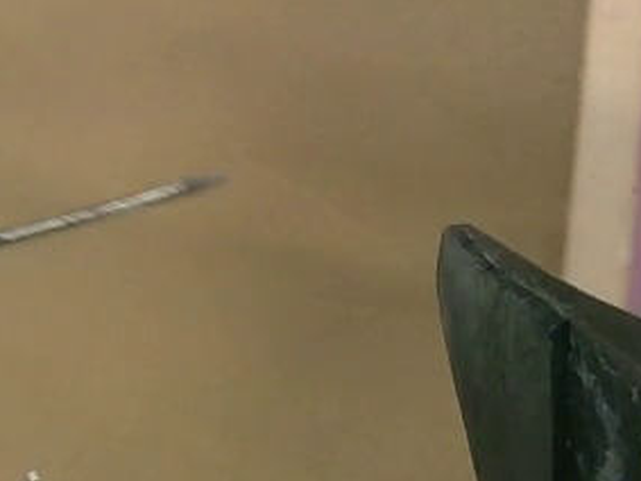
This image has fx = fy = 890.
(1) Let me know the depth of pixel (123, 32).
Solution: Around 12.6 inches
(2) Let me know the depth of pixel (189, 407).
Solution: Around 12.5 inches
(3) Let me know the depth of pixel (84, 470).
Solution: Around 13.7 inches
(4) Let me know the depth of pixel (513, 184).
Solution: Around 9.8 inches
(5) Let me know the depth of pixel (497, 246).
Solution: Around 5.3 inches
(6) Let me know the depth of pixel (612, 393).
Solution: Around 3.4 inches
